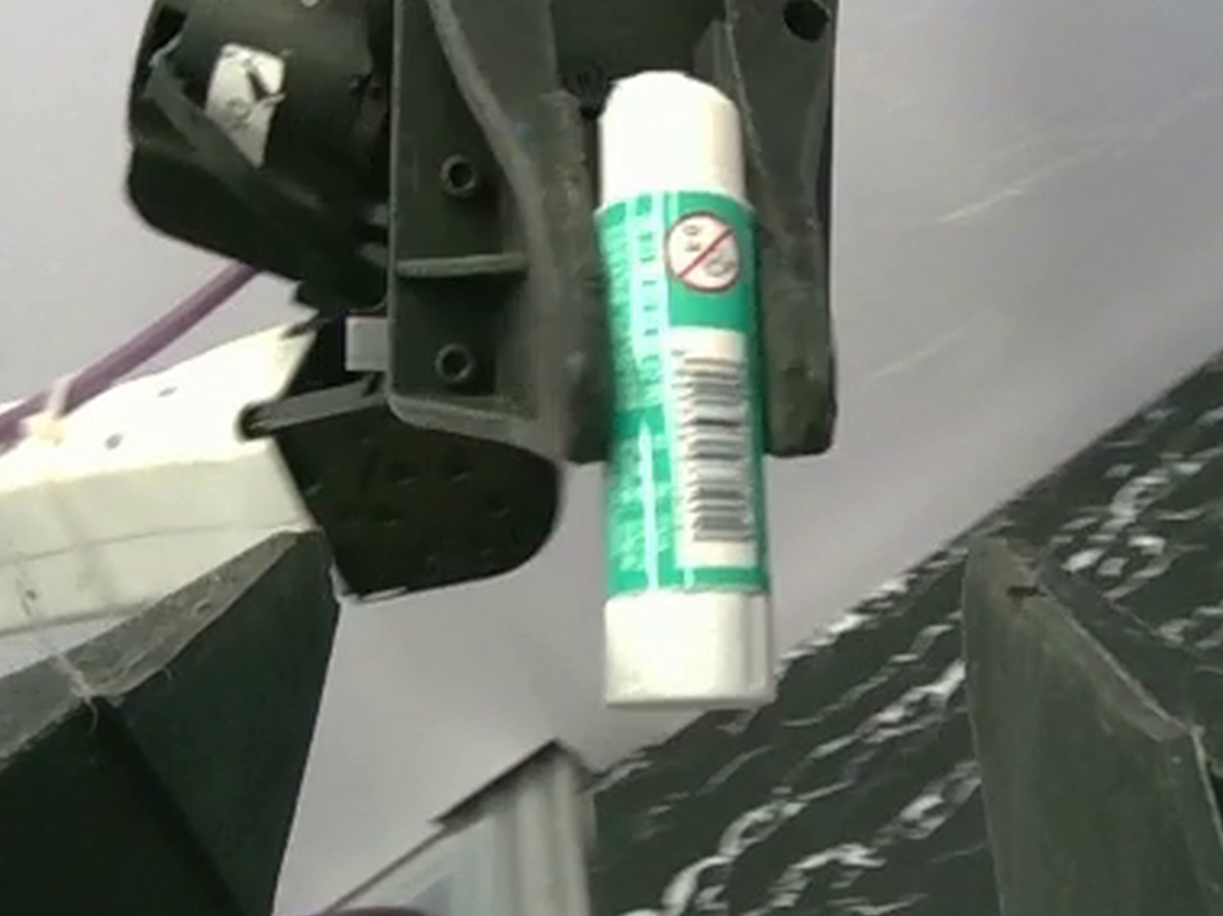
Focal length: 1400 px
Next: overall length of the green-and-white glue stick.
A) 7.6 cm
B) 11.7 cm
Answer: A) 7.6 cm
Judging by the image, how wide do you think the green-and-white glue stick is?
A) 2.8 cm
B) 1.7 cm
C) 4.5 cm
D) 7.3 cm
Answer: B) 1.7 cm
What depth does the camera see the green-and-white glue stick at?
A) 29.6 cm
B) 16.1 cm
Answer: B) 16.1 cm
